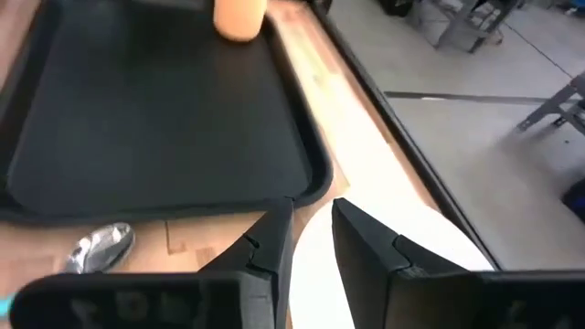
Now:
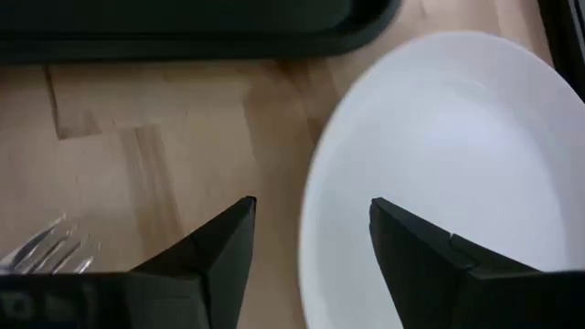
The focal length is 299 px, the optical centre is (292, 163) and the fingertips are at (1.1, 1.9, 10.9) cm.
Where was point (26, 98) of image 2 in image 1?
[156, 235]
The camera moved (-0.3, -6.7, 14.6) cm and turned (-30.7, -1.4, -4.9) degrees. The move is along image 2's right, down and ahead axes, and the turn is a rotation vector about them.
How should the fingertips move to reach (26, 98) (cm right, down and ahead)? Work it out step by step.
Same point in image 1: (156, 235)
Lens distortion: small
Corrected for the turn = (156, 235) rotated by (30.7, 1.4, 4.9) degrees = (163, 59)
Shift in x = 163 - 26 = 137 px
Pixels from centre = 163 - 292 = -129 px
Depth = (focal length · move right - pixels from centre · move ahead) / shift = (299 · (-0.3) - (-129) · 14.6) / 137 = (-89.7 - (-1883.4)) / 137 = 1793.7 / 137 = 13.1 cm
Right of the camera ≈ -11.8 cm
Down from the camera ≈ -2.9 cm
Offset = (right, down, depth) - fingertips = (-11.8, -2.9, 13.1) - (1.1, 1.9, 10.9) = (-12.9, -4.8, 2.2) cm
Is that point where the fingertips would close? no
